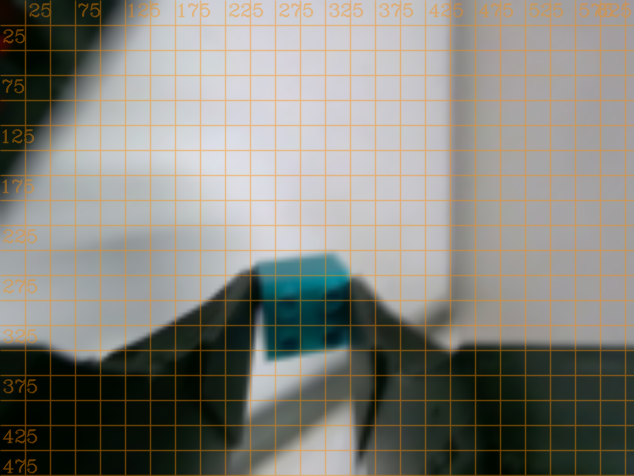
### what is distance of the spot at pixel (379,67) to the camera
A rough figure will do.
0.56 meters

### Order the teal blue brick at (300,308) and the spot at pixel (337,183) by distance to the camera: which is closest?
the teal blue brick at (300,308)

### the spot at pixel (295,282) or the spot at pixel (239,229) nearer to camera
the spot at pixel (295,282)

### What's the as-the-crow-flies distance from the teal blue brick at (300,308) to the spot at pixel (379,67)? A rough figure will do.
0.52 meters

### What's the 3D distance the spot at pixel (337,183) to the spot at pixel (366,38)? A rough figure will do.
0.21 meters

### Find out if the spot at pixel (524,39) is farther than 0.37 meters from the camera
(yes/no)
yes

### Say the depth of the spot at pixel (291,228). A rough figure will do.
0.45 meters

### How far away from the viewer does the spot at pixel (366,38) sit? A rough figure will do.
0.54 meters

